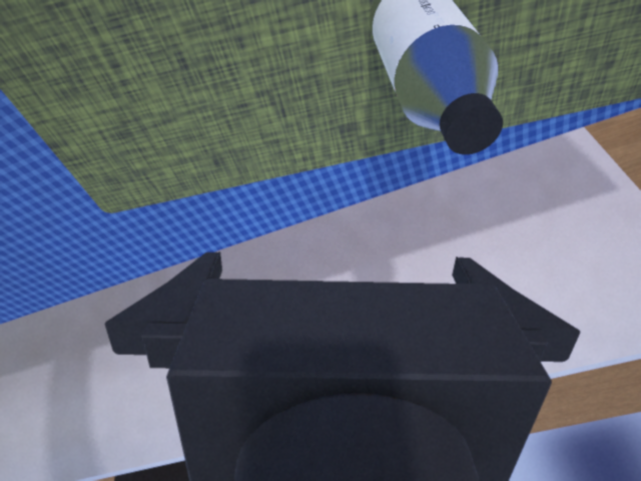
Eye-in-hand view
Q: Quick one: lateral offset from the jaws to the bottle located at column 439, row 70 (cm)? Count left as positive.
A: -5.9
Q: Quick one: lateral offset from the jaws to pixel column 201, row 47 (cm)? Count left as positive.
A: 10.0
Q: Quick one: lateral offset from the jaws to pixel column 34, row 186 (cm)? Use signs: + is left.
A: 29.0
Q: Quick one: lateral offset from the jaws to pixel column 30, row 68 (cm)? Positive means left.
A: 23.5
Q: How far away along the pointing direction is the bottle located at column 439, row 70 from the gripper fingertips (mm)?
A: 109
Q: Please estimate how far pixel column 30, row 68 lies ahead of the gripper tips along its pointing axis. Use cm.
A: 21.9
